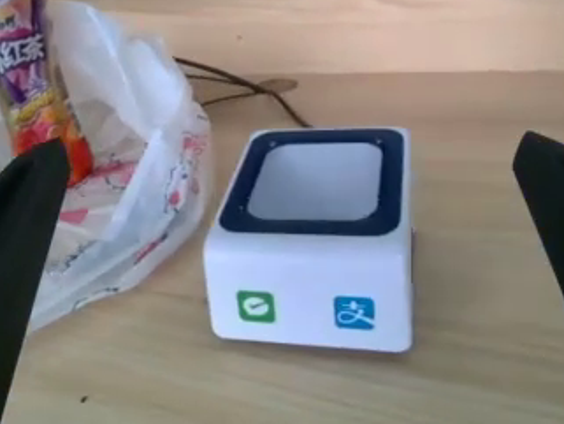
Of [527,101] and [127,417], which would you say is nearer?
[127,417]

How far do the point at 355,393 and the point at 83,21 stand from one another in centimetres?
35.4

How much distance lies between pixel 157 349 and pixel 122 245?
0.289ft

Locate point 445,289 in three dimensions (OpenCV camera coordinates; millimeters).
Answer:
(86, 41, 314)

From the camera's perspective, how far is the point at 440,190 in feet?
1.308

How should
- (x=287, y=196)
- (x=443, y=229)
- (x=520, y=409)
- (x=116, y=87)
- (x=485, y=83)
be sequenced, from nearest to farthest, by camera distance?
(x=520, y=409) → (x=287, y=196) → (x=443, y=229) → (x=116, y=87) → (x=485, y=83)

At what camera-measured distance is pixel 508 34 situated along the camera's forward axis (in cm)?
55.9

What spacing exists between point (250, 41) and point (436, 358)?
1.513 ft

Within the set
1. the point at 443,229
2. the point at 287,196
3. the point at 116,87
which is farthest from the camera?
the point at 116,87

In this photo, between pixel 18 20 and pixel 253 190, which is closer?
pixel 253 190

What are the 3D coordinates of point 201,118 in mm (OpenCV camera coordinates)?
(-67, -77, 474)

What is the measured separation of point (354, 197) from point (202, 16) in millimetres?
429

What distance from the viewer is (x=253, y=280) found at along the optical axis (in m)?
0.278

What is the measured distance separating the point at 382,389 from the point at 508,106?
1.106 feet

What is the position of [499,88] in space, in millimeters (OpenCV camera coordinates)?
(204, -116, 547)

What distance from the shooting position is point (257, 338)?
291 mm

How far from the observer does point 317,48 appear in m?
0.625

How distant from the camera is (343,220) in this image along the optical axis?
279 millimetres

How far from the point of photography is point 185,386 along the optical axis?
281mm

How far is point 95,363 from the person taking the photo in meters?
0.299

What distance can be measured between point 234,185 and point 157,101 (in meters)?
0.161

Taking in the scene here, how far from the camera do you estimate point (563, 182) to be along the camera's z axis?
0.104m

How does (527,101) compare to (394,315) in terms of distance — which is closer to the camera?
(394,315)
